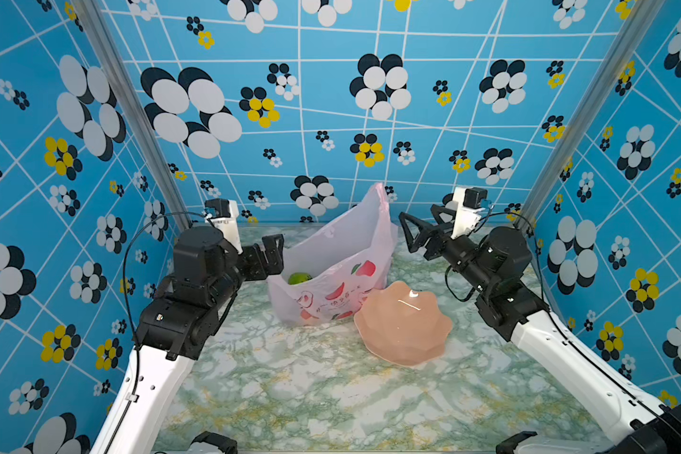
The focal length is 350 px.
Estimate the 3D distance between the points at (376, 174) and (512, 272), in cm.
64.9
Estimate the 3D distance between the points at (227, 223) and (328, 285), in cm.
33.8
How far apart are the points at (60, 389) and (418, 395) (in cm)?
78.2
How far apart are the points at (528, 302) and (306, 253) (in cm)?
46.1
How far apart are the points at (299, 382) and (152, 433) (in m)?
0.508
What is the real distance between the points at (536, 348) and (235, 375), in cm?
69.3
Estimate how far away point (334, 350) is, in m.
0.940
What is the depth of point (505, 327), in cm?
55.5
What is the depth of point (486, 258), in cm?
55.7
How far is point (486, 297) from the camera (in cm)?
57.0
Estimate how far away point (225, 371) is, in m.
0.910
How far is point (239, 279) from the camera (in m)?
0.554
